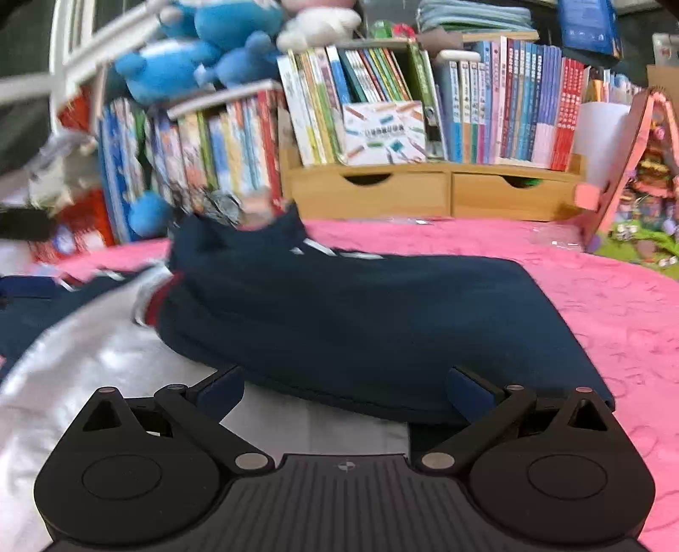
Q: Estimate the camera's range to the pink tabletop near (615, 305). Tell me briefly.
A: That's 22.5 cm.
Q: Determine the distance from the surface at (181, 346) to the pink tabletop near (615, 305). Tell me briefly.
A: That's roughly 38.5 cm.
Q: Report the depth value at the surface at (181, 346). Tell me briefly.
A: I'd say 21.4 cm.
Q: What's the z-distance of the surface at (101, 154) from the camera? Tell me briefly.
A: Around 41.9 cm.
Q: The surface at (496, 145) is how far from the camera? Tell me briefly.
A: The depth is 42.3 cm.
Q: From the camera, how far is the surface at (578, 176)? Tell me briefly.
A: Around 39.2 cm.
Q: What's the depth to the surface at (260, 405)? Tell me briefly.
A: Around 17.1 cm.
